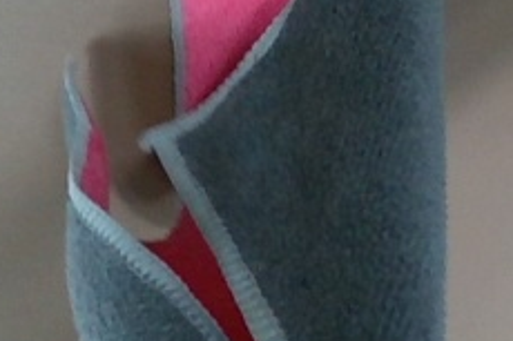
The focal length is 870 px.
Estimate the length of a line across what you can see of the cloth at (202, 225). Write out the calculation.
Physical size ≈ 9.5 cm
Edges: (68, 227), (445, 224)
Size in the image = √((445 − 68)² + (227 − 224)²) = 377 px
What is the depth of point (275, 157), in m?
0.227
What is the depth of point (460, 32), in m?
0.322
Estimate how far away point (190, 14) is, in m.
0.305
